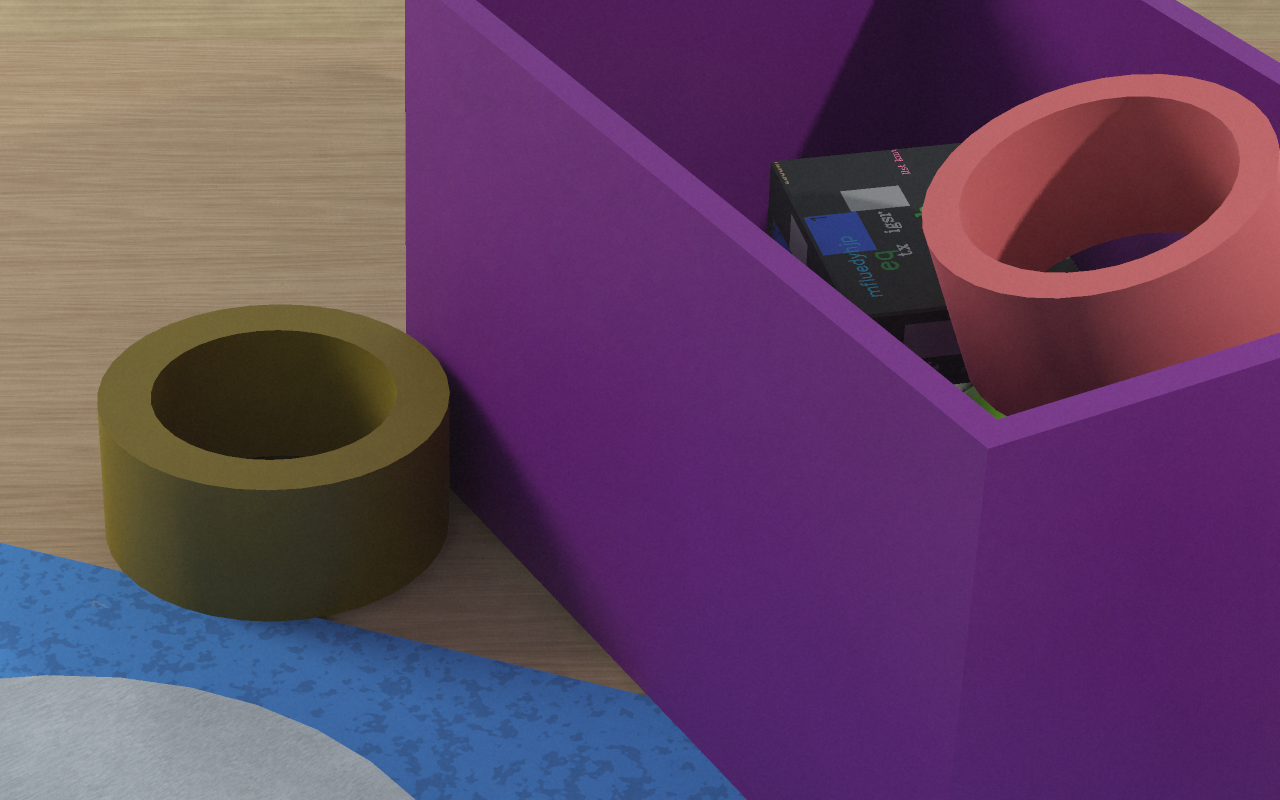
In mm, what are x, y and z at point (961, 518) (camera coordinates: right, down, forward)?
(77, 29, 767)

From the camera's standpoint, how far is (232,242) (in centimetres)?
116.8

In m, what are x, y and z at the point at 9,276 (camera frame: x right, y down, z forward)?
(-0.226, -0.044, 1.142)

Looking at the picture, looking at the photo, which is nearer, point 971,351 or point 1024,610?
point 1024,610

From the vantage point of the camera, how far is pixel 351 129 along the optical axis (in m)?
1.248

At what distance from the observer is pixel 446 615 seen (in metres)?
0.977

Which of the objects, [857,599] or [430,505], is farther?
[430,505]

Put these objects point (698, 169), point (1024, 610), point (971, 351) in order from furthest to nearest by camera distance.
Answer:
point (698, 169), point (971, 351), point (1024, 610)

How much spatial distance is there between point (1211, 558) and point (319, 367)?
0.331 meters

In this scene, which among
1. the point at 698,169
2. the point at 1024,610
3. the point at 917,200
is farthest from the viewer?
the point at 698,169

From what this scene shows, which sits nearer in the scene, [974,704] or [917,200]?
[974,704]

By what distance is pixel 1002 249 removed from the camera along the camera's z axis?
891 millimetres

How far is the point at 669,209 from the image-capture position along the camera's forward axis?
857 millimetres

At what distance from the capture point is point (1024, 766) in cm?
81.5

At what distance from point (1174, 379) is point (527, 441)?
25.5 cm

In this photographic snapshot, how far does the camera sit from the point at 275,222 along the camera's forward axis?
1182mm

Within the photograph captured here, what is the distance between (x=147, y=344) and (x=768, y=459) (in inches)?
10.04

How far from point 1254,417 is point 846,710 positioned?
13.4 cm

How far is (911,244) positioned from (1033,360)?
10.2 centimetres

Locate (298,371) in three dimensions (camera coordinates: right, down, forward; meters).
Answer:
(-0.110, -0.009, 1.028)

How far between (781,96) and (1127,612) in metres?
0.302

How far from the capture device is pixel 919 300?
0.905m

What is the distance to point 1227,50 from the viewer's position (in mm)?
938
